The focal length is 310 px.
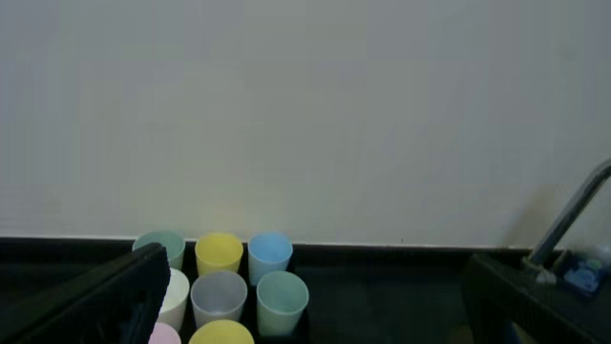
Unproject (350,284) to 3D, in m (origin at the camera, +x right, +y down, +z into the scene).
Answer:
(0.101, 0.216, 0.599)

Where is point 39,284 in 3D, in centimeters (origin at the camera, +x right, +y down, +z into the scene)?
(-40.2, 17.3, 47.6)

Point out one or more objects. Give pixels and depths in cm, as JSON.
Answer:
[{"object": "plain pale wall", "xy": [305, 114], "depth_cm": 46.8}]

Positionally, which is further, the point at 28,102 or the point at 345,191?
the point at 345,191

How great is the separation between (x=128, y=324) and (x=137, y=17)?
1.328ft

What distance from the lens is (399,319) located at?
1.794 feet

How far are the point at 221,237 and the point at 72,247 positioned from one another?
24.7 cm

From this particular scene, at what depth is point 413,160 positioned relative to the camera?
53.9cm

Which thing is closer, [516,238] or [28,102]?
[28,102]

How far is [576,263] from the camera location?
0.70m

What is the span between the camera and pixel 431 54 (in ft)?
1.51

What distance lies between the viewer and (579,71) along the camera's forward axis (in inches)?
20.39

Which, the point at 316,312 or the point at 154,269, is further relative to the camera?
the point at 316,312

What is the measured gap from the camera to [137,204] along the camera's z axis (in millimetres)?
496

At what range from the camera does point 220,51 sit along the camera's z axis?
0.41m

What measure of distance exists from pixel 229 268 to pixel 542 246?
575 mm

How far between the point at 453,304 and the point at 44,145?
0.75m

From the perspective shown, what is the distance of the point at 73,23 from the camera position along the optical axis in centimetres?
37.4
